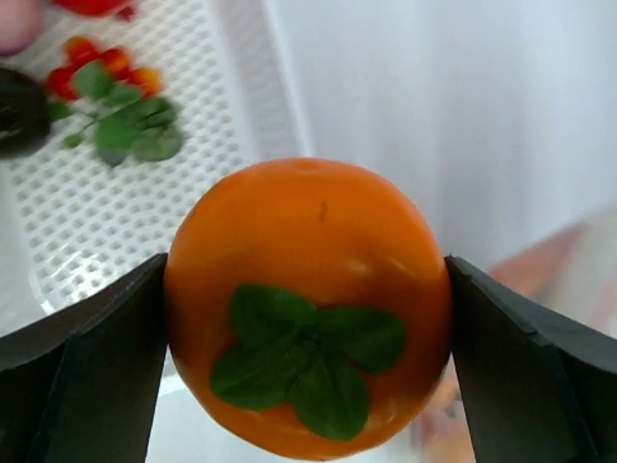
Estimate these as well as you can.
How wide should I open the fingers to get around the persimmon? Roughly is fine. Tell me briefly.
Something like 6 cm.
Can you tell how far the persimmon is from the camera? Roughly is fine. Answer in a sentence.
It's 11 cm away.
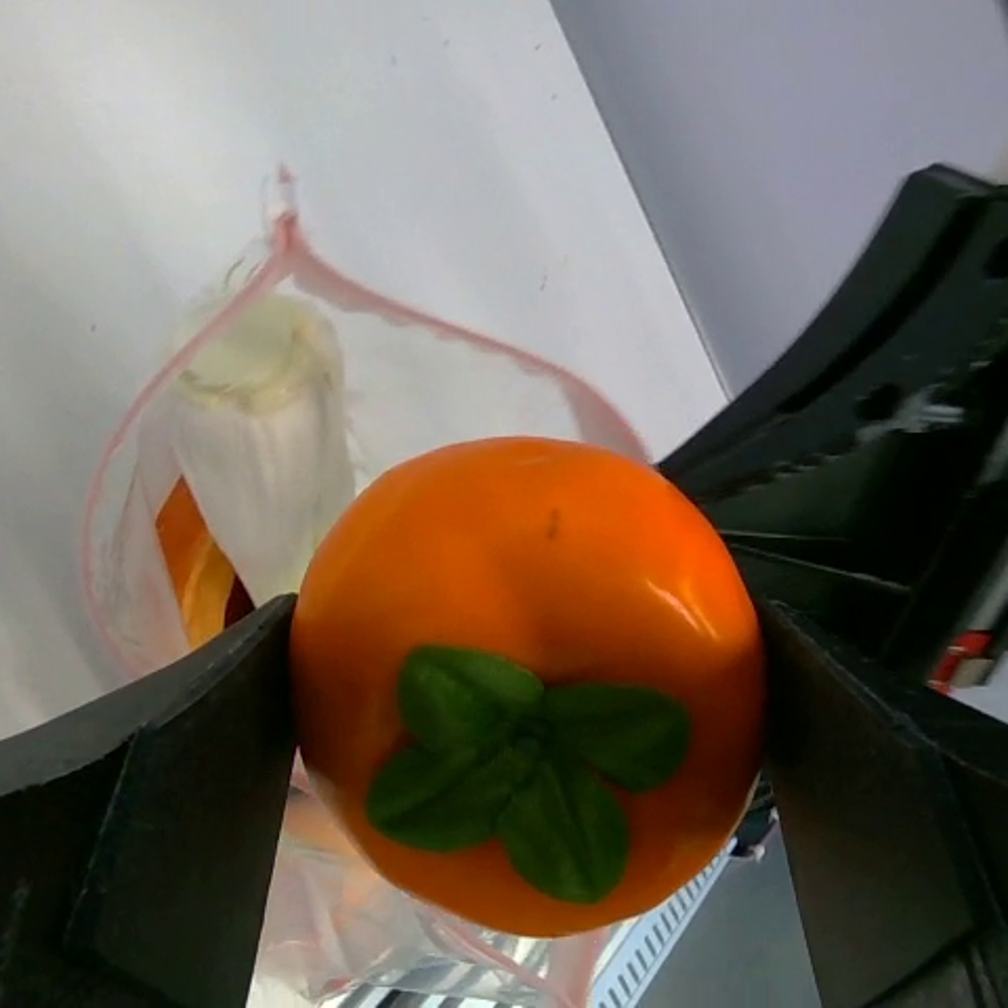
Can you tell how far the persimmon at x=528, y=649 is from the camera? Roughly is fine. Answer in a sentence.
It's 11 cm away.
